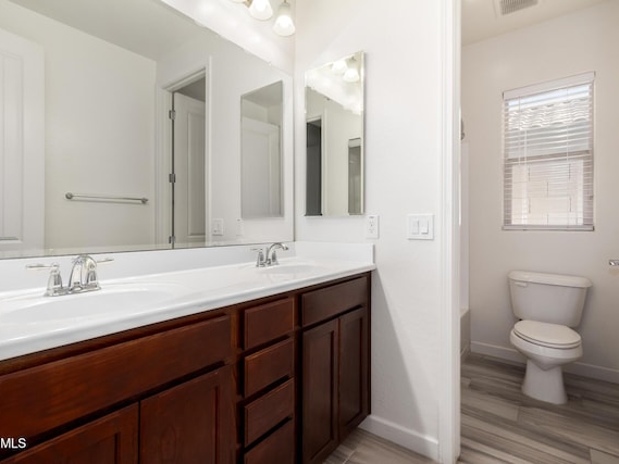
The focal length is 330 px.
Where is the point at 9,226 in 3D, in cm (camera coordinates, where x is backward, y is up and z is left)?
(-104, 2, 98)

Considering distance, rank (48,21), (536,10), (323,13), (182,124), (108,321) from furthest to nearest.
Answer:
(536,10) > (323,13) > (182,124) > (48,21) > (108,321)

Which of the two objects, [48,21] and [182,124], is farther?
[182,124]

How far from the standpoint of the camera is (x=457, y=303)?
1.56 meters

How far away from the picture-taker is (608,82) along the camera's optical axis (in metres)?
2.25

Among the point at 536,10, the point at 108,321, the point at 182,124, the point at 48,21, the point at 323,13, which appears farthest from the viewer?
the point at 536,10

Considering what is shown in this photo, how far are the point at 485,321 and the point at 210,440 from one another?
8.05ft

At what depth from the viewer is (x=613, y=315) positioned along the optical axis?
2262 mm

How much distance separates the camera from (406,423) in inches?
64.0

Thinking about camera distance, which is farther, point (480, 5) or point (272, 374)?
point (480, 5)

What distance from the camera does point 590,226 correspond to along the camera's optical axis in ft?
7.57

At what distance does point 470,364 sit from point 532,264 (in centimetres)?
87

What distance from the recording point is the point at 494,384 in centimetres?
224

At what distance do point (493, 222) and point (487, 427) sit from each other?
4.89 ft

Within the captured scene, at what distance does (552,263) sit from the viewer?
2.42 m

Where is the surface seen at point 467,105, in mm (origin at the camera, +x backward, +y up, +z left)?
(-2742, 1028, -1281)

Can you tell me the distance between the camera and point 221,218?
1.71 meters

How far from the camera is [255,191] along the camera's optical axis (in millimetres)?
1918

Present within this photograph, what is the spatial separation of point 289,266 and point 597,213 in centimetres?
212

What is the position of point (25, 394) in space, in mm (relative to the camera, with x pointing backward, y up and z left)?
(-577, -295, 514)

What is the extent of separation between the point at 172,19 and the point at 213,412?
5.21 feet

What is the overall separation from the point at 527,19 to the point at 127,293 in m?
3.05

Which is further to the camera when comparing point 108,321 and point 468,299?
point 468,299
